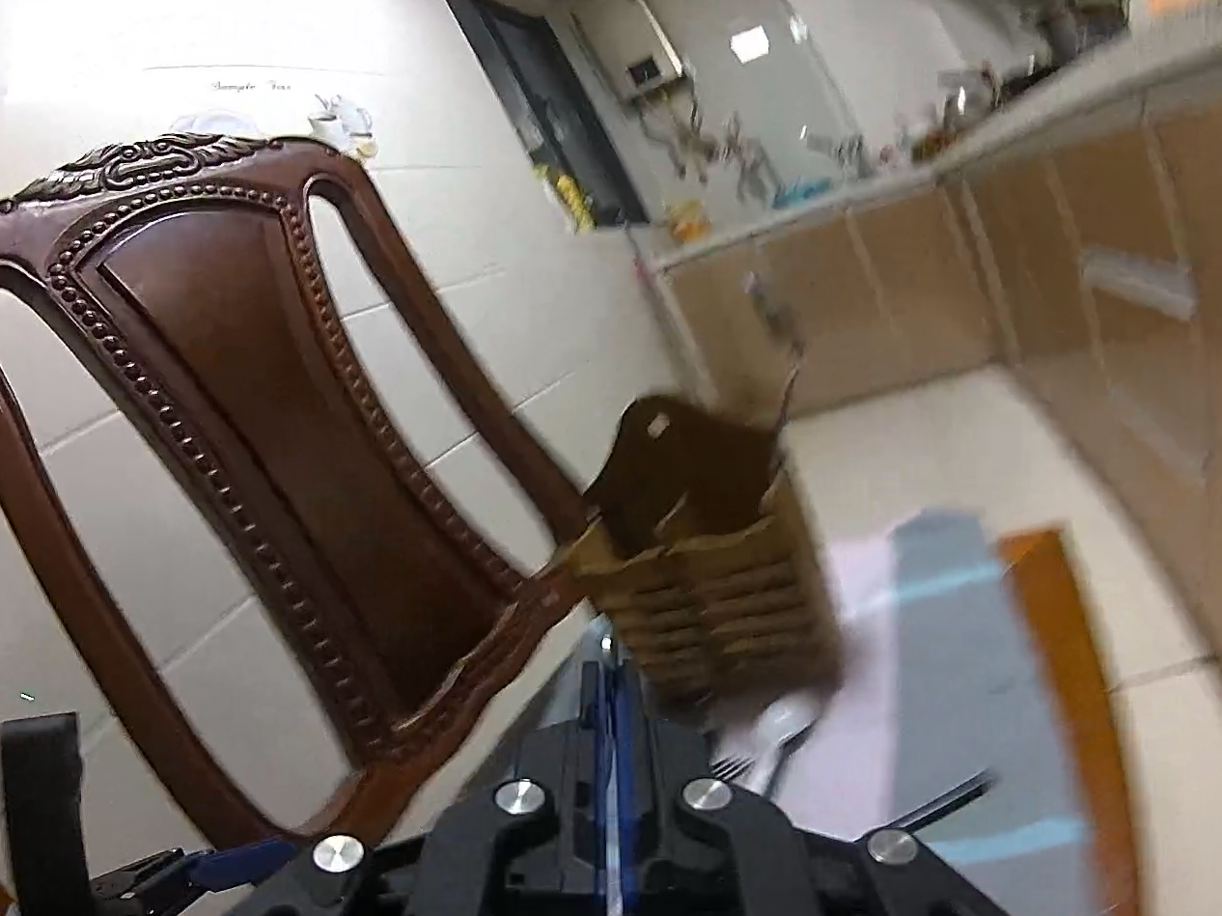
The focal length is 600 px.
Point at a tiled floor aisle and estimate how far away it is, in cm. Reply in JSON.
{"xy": [967, 442], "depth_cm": 147.1}
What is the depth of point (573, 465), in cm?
138.0
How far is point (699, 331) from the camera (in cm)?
226.7
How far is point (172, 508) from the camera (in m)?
0.59
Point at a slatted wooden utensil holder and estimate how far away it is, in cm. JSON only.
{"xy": [699, 556], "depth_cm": 33.5}
